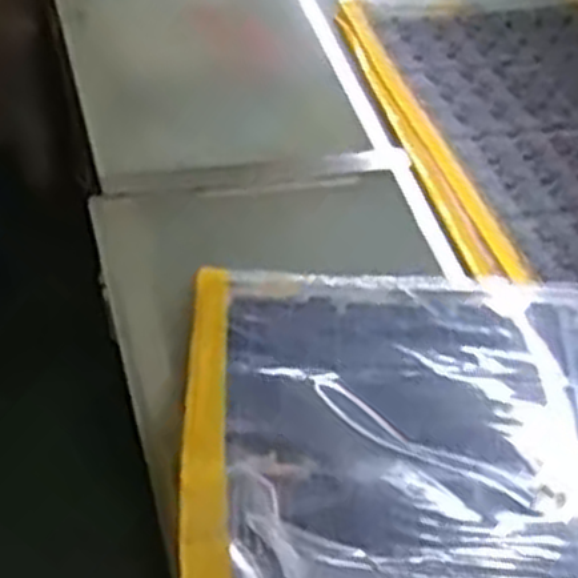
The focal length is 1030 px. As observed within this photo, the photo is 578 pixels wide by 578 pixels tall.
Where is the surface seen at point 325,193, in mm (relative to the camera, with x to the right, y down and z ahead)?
(39, -99, 1112)

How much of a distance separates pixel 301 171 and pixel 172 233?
0.168 meters

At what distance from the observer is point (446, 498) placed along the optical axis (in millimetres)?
800

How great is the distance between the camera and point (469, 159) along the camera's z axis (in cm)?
116.1

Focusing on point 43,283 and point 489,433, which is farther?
point 43,283

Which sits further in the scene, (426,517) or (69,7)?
(69,7)

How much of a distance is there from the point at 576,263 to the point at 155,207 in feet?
1.411

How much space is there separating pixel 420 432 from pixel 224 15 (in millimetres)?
1055

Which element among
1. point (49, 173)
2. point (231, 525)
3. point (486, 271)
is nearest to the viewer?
point (231, 525)

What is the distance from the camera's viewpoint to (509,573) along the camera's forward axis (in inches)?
29.31

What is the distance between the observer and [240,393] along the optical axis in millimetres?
875

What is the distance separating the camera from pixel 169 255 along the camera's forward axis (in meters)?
1.047

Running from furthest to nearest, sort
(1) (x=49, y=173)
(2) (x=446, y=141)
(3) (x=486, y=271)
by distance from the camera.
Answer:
(1) (x=49, y=173), (2) (x=446, y=141), (3) (x=486, y=271)

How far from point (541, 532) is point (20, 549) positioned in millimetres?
1486

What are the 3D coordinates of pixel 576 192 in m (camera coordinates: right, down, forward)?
(0.311, -0.104, 1.127)

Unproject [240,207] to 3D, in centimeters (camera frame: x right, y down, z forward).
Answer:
(-4.9, -8.3, 109.1)

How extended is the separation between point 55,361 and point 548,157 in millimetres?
1253

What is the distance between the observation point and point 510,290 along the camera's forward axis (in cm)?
100.7

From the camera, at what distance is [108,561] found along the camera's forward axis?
6.618ft

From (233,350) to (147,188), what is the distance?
24.9 cm

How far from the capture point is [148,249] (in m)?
1.043

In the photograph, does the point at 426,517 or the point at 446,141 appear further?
the point at 446,141

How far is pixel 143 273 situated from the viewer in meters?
1.026
